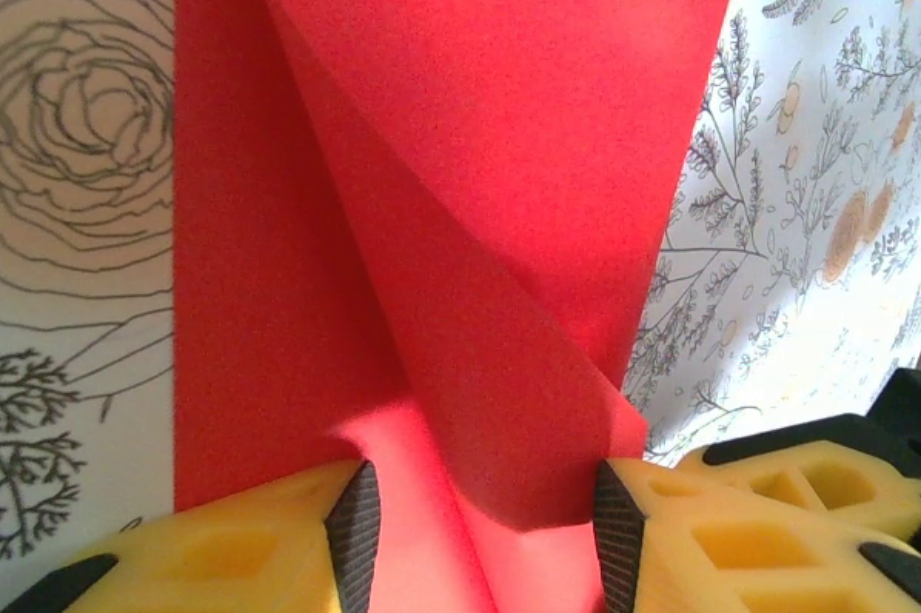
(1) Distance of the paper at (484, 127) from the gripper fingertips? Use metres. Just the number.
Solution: 0.055
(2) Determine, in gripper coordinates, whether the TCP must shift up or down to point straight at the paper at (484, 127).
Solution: up
